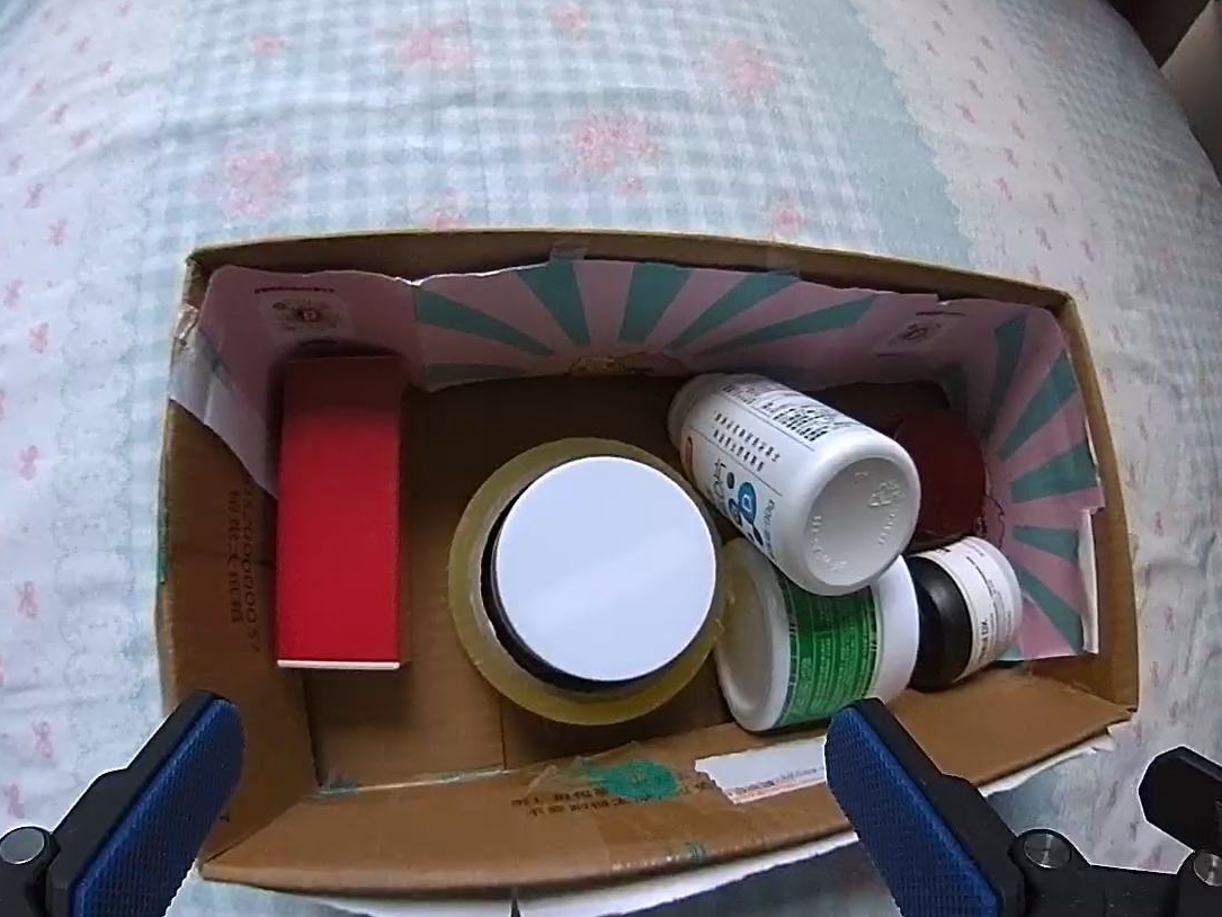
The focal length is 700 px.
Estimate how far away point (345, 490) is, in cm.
21.3
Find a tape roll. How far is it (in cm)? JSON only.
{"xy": [471, 604], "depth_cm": 20.9}
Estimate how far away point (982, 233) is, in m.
0.307
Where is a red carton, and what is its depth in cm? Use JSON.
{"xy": [338, 514], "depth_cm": 21.1}
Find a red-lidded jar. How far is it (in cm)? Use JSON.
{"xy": [944, 469], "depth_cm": 23.6}
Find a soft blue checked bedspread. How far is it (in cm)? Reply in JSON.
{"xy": [538, 41], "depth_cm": 30.1}
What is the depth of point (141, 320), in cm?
25.8
